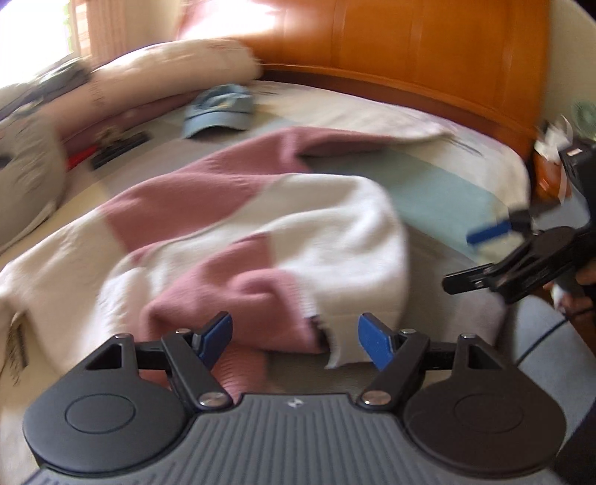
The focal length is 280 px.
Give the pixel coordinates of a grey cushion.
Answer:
(26, 168)

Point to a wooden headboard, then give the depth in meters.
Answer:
(410, 45), 0.557 meters

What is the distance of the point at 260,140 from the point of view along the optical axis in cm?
36.2

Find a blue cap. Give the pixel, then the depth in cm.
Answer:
(220,112), 53.1 cm

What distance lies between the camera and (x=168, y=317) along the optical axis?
0.180 m

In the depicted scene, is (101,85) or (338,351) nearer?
(338,351)

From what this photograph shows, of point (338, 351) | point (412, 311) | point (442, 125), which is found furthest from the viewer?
point (442, 125)

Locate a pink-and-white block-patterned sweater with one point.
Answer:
(231,239)

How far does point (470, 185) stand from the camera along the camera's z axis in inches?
14.74

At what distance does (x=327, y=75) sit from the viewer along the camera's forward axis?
76.4 cm

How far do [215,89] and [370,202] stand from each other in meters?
0.579

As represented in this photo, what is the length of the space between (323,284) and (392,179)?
260mm

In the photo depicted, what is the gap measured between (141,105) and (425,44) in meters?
0.806

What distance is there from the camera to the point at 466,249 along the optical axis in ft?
0.938

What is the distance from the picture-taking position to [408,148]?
45.3cm

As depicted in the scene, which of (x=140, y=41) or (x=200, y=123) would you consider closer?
(x=200, y=123)

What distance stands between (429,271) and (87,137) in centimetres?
80.6

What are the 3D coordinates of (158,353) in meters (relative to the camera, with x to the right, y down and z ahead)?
(-0.050, 0.037, 0.087)

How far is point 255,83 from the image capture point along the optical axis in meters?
0.874

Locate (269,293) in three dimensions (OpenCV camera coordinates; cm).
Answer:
(-1.9, 3.0, 19.7)

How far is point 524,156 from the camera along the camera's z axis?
50.0 cm
